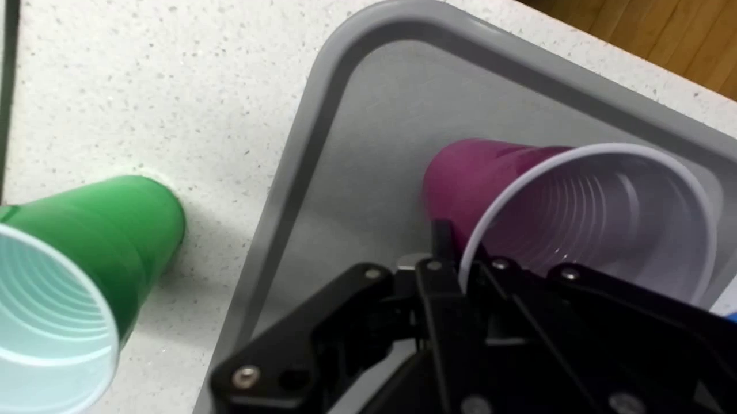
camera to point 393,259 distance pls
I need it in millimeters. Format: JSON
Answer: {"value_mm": 282}
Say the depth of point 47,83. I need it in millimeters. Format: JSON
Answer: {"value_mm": 237}
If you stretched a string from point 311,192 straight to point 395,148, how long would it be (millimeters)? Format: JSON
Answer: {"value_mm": 59}
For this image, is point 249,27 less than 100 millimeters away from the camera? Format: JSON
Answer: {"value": false}
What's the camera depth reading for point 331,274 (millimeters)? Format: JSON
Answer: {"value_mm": 283}
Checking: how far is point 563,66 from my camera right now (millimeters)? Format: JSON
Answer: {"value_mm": 230}
